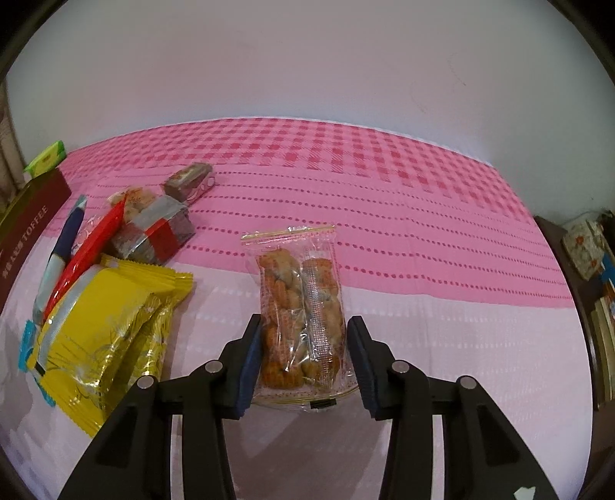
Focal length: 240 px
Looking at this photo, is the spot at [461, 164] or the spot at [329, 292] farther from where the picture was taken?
spot at [461, 164]
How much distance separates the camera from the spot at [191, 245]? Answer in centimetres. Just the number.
15.9
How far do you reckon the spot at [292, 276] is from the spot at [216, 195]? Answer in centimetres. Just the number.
12.6
